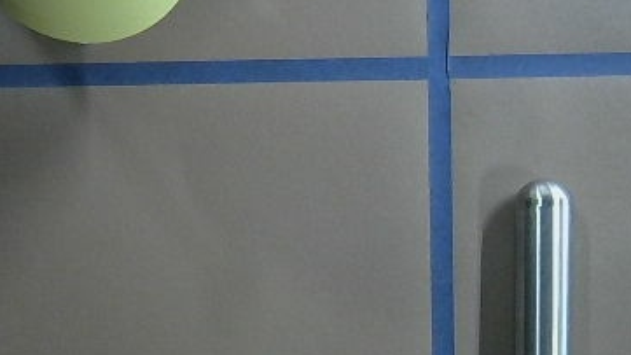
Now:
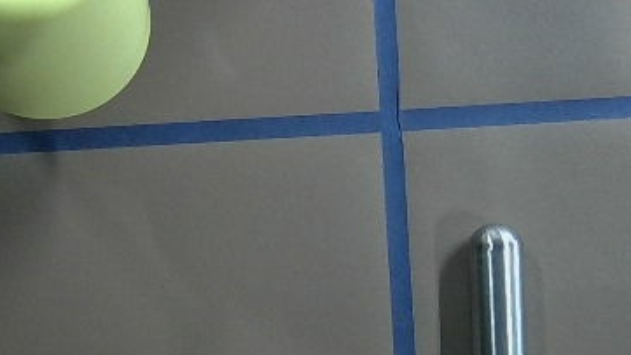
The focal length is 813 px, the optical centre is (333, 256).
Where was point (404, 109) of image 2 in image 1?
[453, 55]
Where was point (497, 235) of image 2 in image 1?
[547, 191]
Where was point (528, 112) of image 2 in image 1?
[583, 64]
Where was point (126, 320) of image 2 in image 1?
[153, 267]
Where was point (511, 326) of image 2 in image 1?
[557, 287]
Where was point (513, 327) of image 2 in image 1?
[558, 288]
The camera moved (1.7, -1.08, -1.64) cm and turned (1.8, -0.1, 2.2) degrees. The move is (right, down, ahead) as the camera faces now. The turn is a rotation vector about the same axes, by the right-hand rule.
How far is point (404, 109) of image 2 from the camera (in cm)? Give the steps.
Same point in image 1: (453, 55)
Lens distortion: small
With the camera's turn undone = (453, 55) rotated by (-1.8, 0.1, -2.2) degrees = (446, 77)
Parallax in x = 446 − 404 = 42 px
Pixels from centre = 446 − 333 = 113 px
Depth = (focal length × move right − pixels from centre × move ahead) ÷ parallax = (813 × 1.7 − 113 × (-1.64)) ÷ 42 = (1382.1 − (-185.32)) ÷ 42 = 1567.42 ÷ 42 = 37.3 cm
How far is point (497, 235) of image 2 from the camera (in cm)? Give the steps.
Same point in image 1: (547, 191)
Lens distortion: small
With the camera's turn undone = (547, 191) rotated by (-1.8, 0.1, -2.2) degrees = (546, 208)
Parallax in x = 546 − 497 = 49 px
Pixels from centre = 546 − 333 = 213 px
Depth = (focal length × move right − pixels from centre × move ahead) ÷ parallax = (813 × 1.7 − 213 × (-1.64)) ÷ 49 = (1382.1 − (-349.32)) ÷ 49 = 1731.42 ÷ 49 = 35.3 cm
